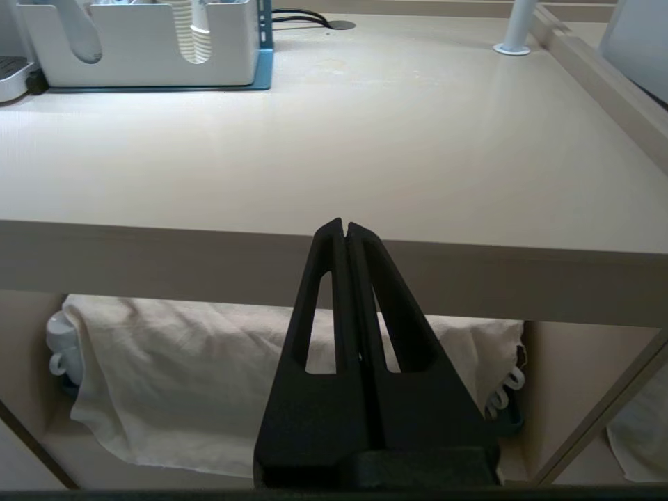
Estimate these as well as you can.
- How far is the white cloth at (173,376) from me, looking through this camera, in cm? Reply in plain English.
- I'd say 72.9cm.
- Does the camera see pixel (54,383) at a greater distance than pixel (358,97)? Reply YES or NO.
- YES
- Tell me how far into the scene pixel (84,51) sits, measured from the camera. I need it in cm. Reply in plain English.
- That's 56.0cm.
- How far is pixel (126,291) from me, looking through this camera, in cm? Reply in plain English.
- Estimated at 44.0cm.
